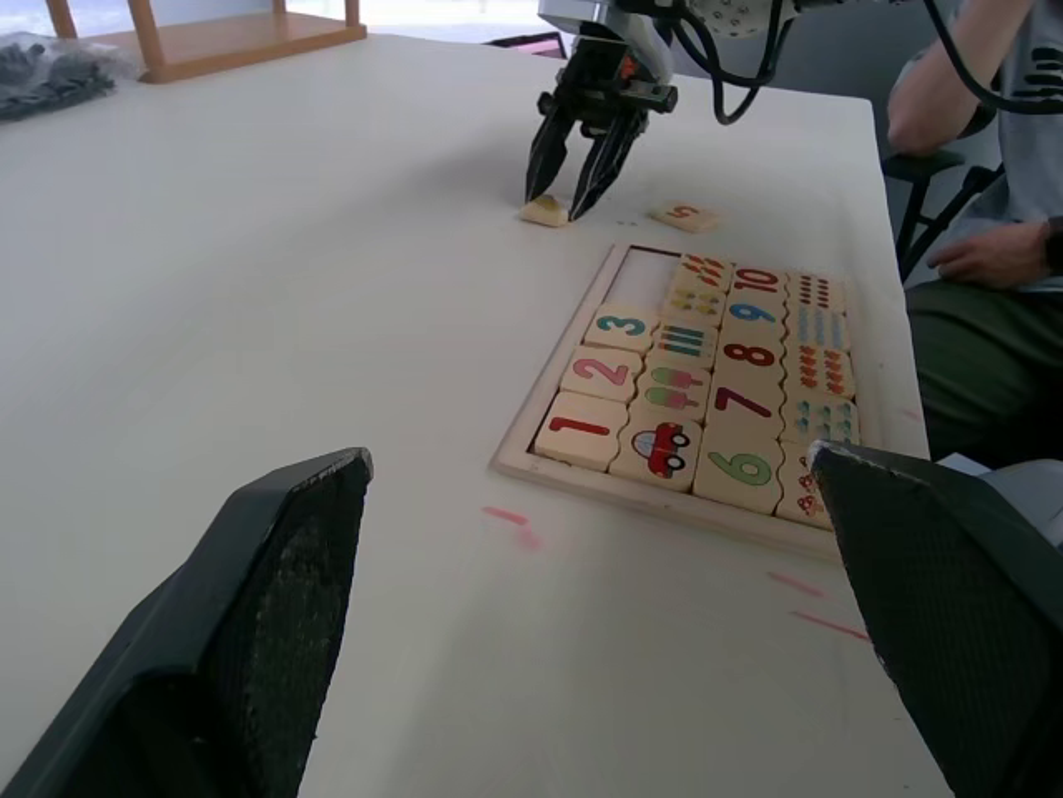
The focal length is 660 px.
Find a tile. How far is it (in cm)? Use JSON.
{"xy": [582, 428], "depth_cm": 24.0}
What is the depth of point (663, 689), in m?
0.167
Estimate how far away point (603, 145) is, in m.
0.395
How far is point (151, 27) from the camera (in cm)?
59.5
